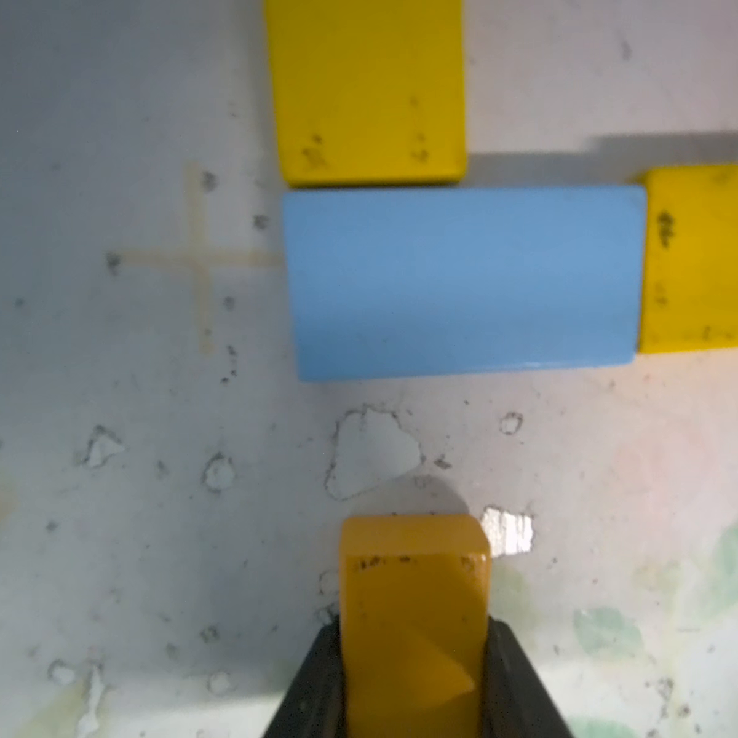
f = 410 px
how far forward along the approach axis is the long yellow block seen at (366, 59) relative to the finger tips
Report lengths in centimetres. 1.2 centimetres forward.
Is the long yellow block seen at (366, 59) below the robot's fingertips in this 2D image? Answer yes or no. No.
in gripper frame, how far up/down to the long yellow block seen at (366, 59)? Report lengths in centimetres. Go 10.1 centimetres up.
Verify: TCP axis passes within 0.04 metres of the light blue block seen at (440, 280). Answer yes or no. no
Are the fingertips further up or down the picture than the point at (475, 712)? In the picture, the fingertips appear further up.
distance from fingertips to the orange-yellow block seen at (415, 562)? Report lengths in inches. It's 1.2 inches.
